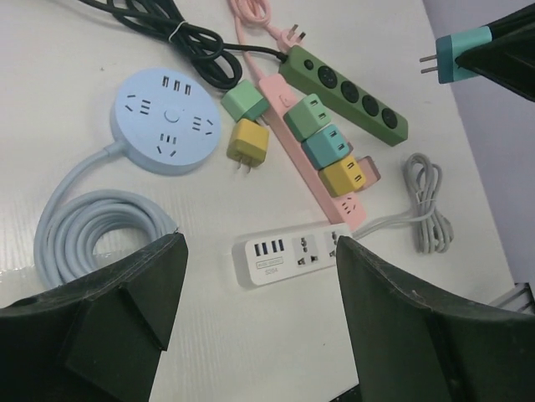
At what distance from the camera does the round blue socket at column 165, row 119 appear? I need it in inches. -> Approx. 12.9 in.
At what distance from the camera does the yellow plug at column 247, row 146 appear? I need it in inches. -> Approx. 14.7 in.
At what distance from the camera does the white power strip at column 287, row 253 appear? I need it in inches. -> Approx. 14.3 in.
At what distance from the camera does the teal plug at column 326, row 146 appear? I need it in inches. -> Approx. 15.2 in.
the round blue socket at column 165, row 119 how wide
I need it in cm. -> Approx. 10.6 cm.
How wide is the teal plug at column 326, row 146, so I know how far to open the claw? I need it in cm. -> Approx. 5.0 cm.
